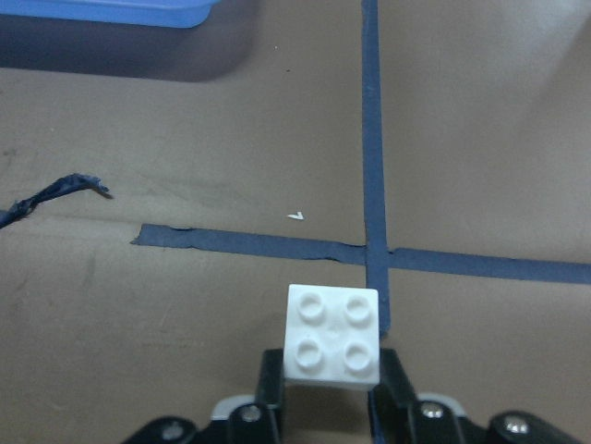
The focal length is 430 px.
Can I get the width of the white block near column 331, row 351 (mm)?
It measures about 31 millimetres.
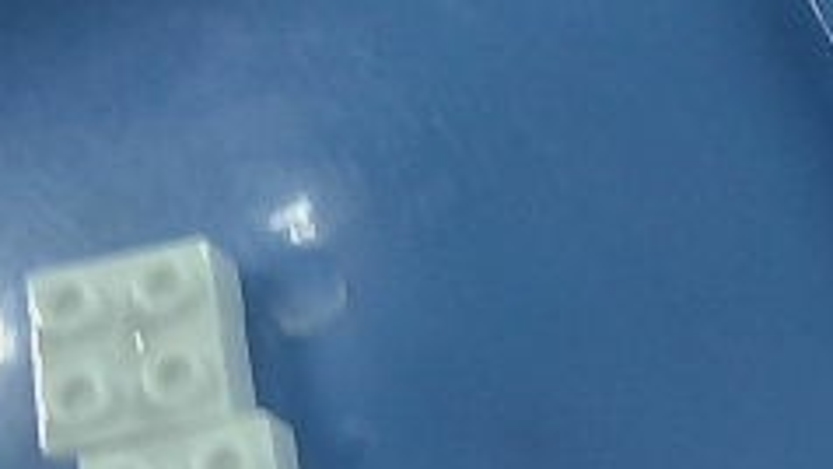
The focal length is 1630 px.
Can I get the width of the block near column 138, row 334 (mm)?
It measures about 34 millimetres.
